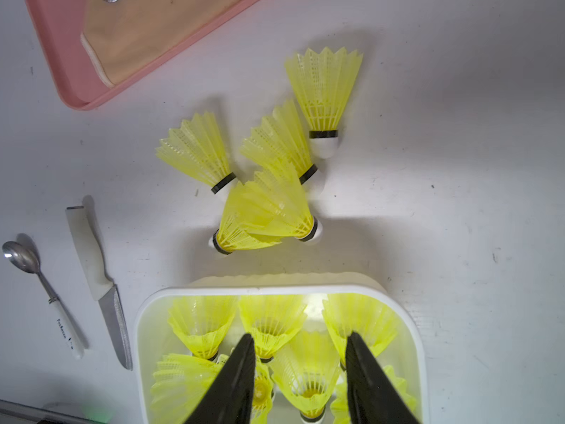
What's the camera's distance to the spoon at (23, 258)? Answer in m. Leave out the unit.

0.311

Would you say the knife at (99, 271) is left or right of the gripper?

left

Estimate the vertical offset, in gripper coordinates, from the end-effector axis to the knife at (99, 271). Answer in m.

down: 0.104

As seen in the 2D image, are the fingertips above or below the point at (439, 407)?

above

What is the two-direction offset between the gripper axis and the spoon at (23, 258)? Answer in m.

left: 0.359 / down: 0.103

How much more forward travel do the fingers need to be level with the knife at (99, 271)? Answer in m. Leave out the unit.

0.165

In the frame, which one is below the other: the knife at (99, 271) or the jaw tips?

the jaw tips

